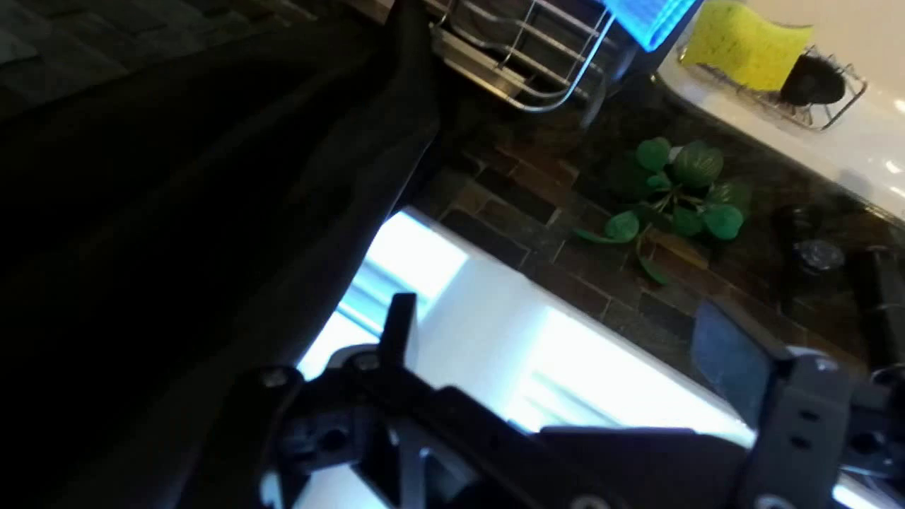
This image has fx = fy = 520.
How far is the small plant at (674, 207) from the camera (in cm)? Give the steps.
True span ≈ 15.7 cm
Edges: (609, 169), (729, 240)
Apparent span = sqrt((729 - 609)^2 + (240 - 169)^2) = 139 px
Distance from the camera = focal length * true span / apparent span = 520 * 15.7 / 139 = 58.7 cm
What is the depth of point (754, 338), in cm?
12.8
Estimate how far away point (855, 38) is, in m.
0.668
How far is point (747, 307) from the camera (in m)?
0.620
